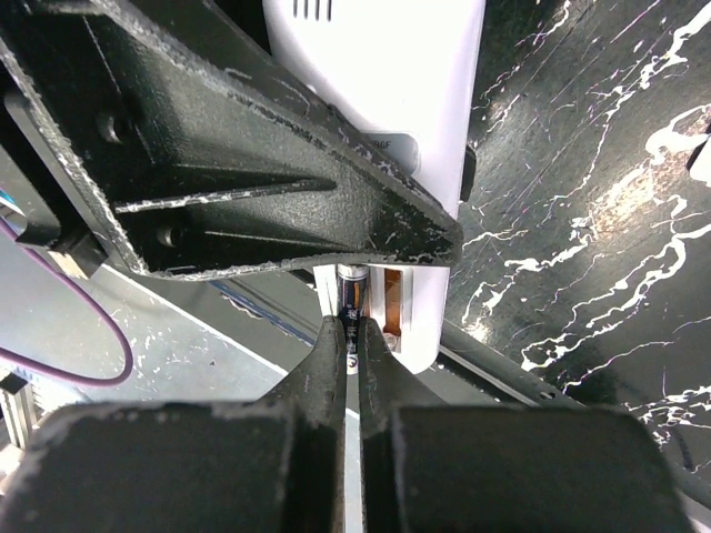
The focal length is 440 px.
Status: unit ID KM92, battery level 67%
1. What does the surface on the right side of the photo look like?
Black with white marble-like veins
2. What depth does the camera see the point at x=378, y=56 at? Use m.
Approx. 0.083 meters.
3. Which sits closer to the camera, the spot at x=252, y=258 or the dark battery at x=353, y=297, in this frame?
The spot at x=252, y=258.
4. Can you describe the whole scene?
A view from above shows dark gripper fingers reaching up from the bottom edge to a small dark cylinder at the end of a white device. A scuffed black mechanical part covers much of the upper left, partly hiding the device. There is a black, white-veined surface on the right, and a grey area with a purple cable on the left.
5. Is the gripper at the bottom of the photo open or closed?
Nearly closed
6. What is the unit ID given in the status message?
KM92
